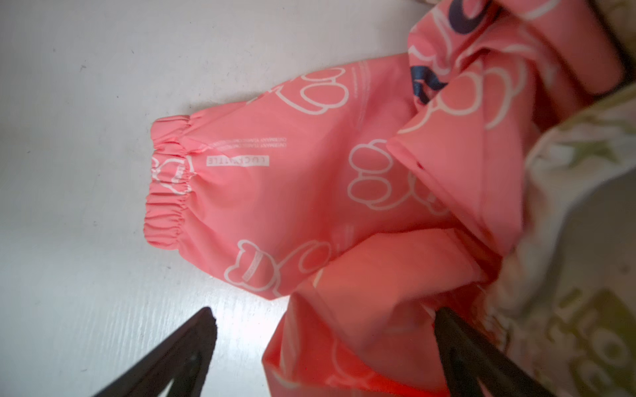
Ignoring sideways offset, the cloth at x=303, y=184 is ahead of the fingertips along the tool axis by 6.5 centimetres.
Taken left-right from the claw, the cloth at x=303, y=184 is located 1.1 centimetres left.
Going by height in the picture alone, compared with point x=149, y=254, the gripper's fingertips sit lower.
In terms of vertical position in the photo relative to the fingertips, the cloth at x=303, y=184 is further up.
